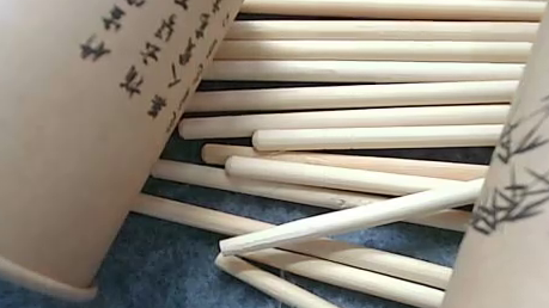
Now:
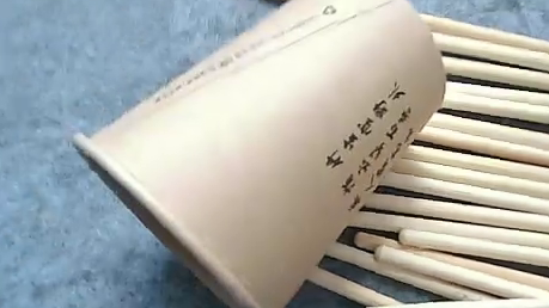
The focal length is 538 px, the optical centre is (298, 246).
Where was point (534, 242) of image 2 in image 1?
[414, 120]
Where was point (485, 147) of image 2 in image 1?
[344, 8]
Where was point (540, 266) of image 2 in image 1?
[427, 148]
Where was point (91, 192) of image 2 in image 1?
out of view
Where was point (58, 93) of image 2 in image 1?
out of view
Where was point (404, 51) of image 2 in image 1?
out of view
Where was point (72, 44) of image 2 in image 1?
out of view
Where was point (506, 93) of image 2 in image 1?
out of view
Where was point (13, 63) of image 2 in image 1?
out of view
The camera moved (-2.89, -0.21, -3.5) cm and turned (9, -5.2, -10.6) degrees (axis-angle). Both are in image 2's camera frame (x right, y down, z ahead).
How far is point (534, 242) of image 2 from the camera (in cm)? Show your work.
Match in image 1: (414, 120)
Lens distortion: small
With the camera's turn undone = (414, 120) rotated by (-9, 5.2, 10.6) degrees = (477, 232)
Disparity in x = 477 − 534 = -57 px
Pixels from centre = 477 − 298 = 179 px
Depth = (focal length × move right − pixels from centre × move ahead) ÷ disparity = (538 × (-2.89) − 179 × (-3.5)) ÷ (-57) = (-1554.82 − (-626.5)) ÷ (-57) = -928.32 ÷ (-57) = 16.3 cm
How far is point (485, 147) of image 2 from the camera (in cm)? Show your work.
Match in image 1: (344, 8)
Lens distortion: small
With the camera's turn undone = (344, 8) rotated by (-9, 5.2, 10.6) degrees = (424, 116)
Disparity in x = 424 − 485 = -61 px
Pixels from centre = 424 − 298 = 126 px
Depth = (focal length × move right − pixels from centre × move ahead) ÷ disparity = (538 × (-2.89) − 126 × (-3.5)) ÷ (-61) = (-1554.82 − (-441)) ÷ (-61) = -1113.82 ÷ (-61) = 18.3 cm
